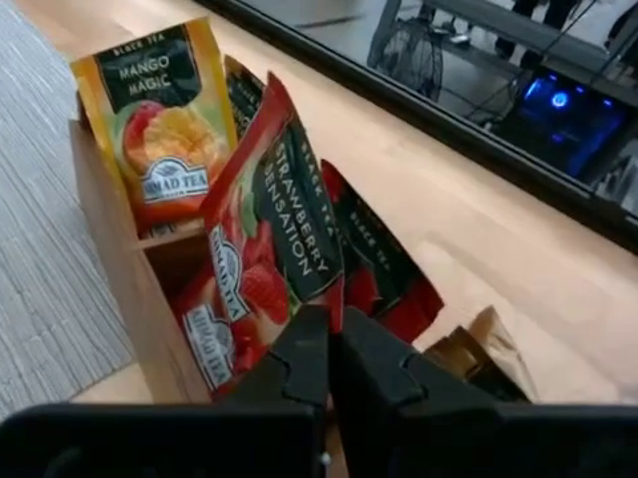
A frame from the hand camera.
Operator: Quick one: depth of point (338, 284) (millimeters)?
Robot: 102mm
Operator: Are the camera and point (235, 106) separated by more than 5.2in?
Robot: Yes
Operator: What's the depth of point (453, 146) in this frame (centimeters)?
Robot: 36.5cm
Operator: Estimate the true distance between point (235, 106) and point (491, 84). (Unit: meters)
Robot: 2.530m
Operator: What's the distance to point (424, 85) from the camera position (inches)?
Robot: 78.3in
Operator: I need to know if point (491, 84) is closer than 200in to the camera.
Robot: Yes
